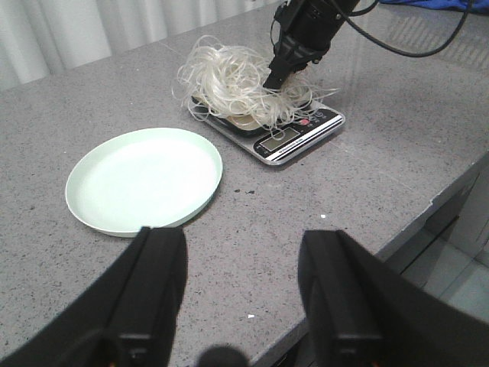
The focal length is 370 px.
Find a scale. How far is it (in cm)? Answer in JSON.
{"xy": [298, 135], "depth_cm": 48.9}
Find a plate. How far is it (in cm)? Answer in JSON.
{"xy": [151, 177], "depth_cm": 46.3}
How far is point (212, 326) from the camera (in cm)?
32.4
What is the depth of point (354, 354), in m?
0.08
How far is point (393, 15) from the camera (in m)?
0.86
